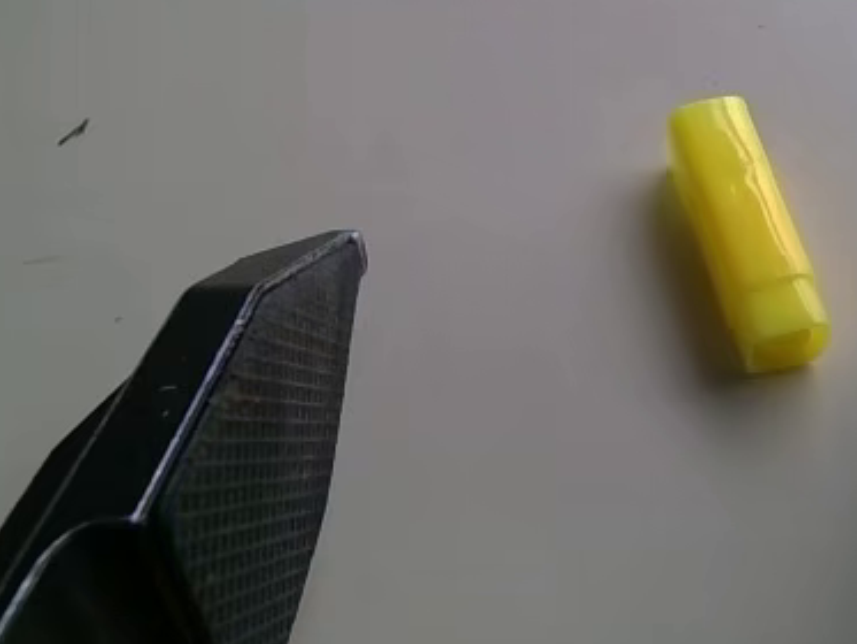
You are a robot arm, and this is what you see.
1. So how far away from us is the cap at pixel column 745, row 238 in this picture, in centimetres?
9.6 centimetres
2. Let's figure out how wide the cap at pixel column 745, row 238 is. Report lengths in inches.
0.4 inches
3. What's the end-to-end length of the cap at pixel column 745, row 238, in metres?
0.032 metres
